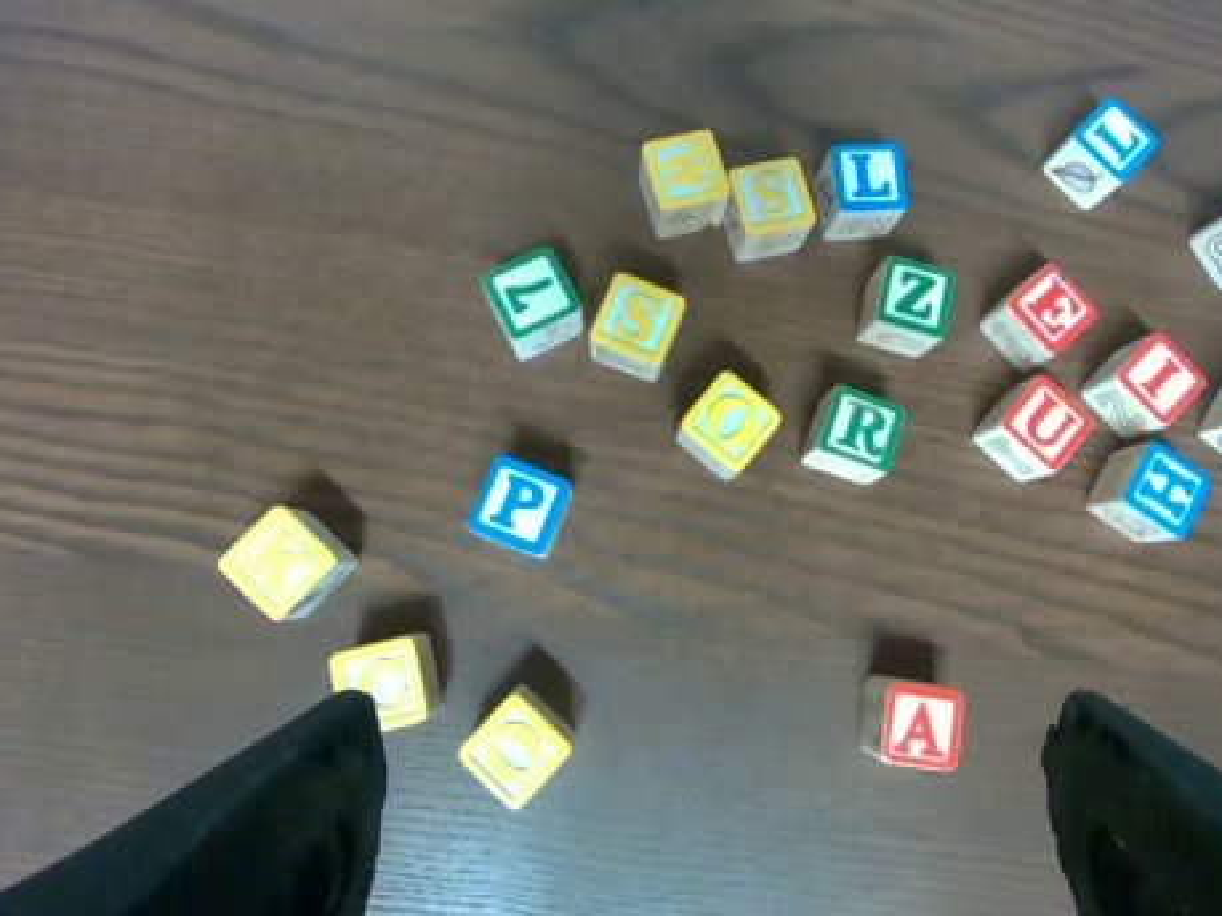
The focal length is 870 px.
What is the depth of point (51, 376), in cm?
33.9
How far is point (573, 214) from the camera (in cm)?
37.5
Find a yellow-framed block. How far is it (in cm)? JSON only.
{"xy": [730, 424], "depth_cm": 33.5}
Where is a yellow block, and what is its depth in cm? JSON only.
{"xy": [387, 667], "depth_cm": 30.5}
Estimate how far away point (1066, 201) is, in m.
0.40
